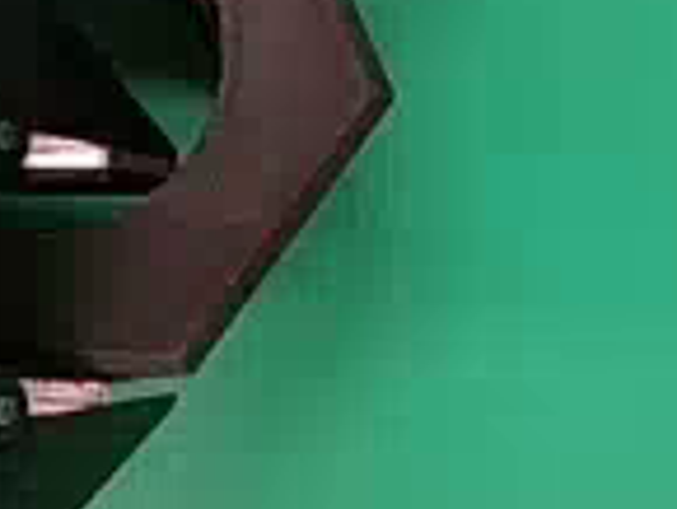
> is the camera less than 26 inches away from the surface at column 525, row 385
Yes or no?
Yes
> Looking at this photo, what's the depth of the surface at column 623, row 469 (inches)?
I'd say 10.5 inches.
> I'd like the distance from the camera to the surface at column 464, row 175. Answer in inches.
Close to 10.6 inches.
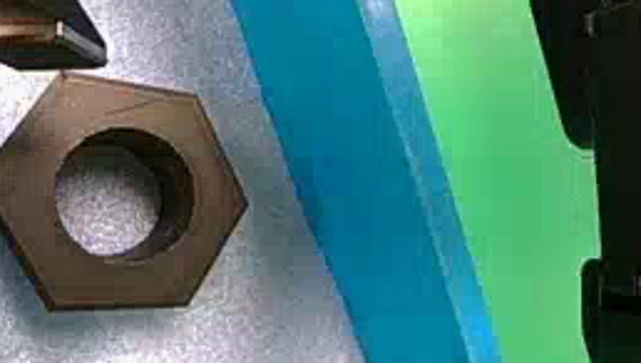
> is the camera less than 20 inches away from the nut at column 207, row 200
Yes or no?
Yes
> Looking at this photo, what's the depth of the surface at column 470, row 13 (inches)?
I'd say 15.3 inches.
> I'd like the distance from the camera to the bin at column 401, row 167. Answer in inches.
Close to 9.2 inches.
